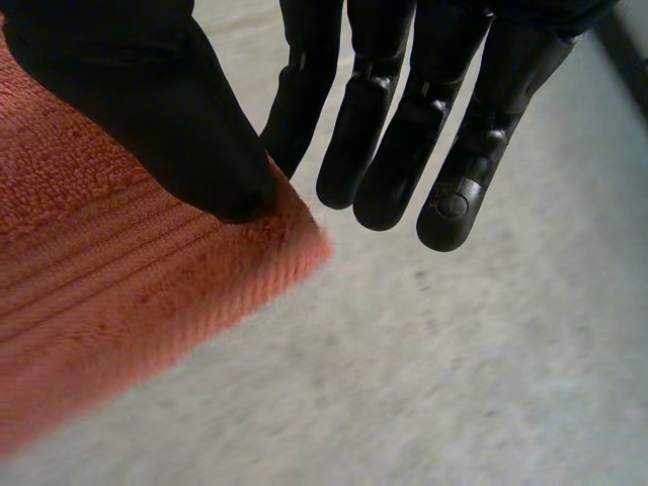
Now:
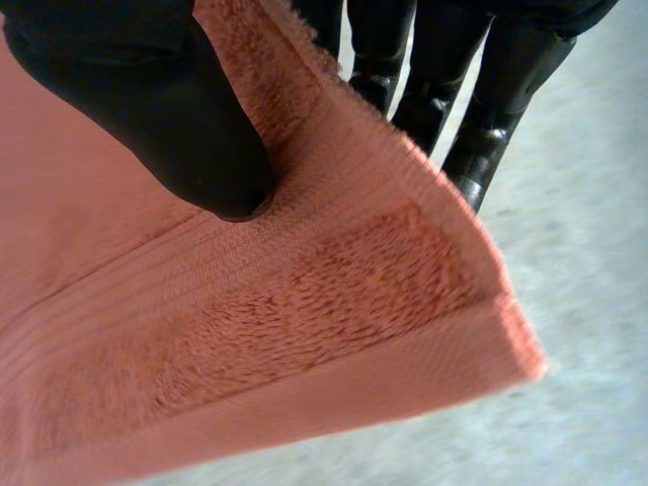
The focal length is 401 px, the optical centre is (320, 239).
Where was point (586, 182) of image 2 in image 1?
[532, 191]
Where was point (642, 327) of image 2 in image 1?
[597, 329]
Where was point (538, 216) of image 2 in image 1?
[491, 226]
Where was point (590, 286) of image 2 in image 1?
[547, 292]
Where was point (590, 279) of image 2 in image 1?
[546, 286]
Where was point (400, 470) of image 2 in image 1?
out of view
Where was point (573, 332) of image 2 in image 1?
[537, 340]
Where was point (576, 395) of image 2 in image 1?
[547, 405]
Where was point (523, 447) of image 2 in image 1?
[503, 466]
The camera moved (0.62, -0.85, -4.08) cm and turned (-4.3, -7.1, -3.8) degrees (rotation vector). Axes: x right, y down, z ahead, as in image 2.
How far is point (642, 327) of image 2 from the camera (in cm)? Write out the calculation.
In image 1: (597, 329)
Lens distortion: small
Without the rotation = (597, 329) rotated by (4.3, 7.1, 3.8) degrees = (666, 326)
Shift in x = 666 − 642 = 24 px
Pixels from centre = 666 − 320 = 346 px
Depth = (focal length × move right − pixels from centre × move ahead) ÷ shift = (401 × 0.62 − 346 × (-4.08)) ÷ 24 = (248.62 − (-1411.68)) ÷ 24 = 1660.3 ÷ 24 = 69.2 cm
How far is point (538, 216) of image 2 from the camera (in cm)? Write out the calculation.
In image 1: (491, 226)
Lens distortion: small
Without the rotation = (491, 226) rotated by (4.3, 7.1, 3.8) degrees = (556, 208)
Shift in x = 556 − 538 = 18 px
Pixels from centre = 556 − 320 = 236 px
Depth = (focal length × move right − pixels from centre × move ahead) ÷ shift = (401 × 0.62 − 236 × (-4.08)) ÷ 18 = (248.62 − (-962.88)) ÷ 18 = 1211.5 ÷ 18 = 67.3 cm
